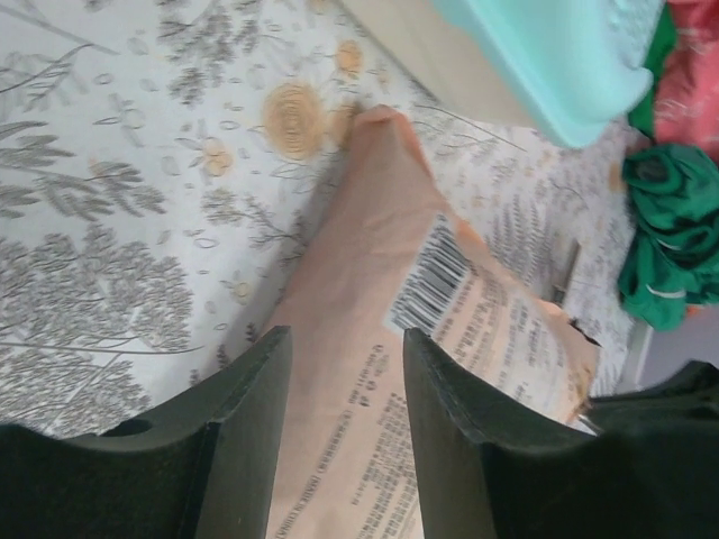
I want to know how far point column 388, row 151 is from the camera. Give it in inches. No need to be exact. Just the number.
10
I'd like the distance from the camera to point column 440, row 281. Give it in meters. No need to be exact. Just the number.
0.24
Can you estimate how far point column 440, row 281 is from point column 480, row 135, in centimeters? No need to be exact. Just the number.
19
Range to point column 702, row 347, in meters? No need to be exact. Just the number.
0.76
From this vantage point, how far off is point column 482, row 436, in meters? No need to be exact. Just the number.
0.07
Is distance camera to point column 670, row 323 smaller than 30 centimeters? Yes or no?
no
